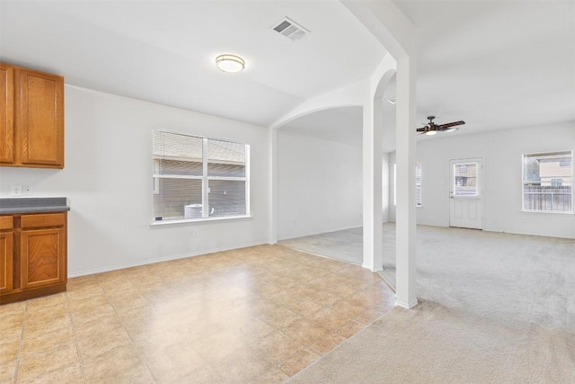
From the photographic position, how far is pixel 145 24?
8.88 feet

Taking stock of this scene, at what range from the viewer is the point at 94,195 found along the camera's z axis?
3713 mm

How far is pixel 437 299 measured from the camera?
2811 millimetres

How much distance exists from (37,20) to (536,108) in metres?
7.93

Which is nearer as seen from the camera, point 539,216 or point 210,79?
point 210,79

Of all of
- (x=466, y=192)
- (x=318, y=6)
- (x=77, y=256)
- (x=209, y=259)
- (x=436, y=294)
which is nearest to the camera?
(x=318, y=6)

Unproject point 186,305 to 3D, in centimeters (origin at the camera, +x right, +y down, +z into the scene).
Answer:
(-105, 117, 270)

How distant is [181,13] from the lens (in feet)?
8.38

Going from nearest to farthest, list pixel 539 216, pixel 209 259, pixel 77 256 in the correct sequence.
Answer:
1. pixel 77 256
2. pixel 209 259
3. pixel 539 216

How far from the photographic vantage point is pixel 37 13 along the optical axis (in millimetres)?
2510

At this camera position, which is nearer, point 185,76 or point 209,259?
point 185,76

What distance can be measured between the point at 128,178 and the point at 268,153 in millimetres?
2780

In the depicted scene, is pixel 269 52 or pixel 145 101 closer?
pixel 269 52

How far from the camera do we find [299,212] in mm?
6684

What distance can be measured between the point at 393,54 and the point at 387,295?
8.44 ft

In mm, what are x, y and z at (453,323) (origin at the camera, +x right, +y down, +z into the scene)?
(1463, 1158, 2305)

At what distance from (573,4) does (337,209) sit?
234 inches

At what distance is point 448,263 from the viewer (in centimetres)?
415

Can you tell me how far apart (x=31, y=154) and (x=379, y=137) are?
14.5ft

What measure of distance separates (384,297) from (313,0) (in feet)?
10.0

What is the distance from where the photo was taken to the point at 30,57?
2.96m

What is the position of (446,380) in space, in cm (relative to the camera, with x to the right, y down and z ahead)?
(98, 117, 161)

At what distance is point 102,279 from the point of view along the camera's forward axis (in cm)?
349
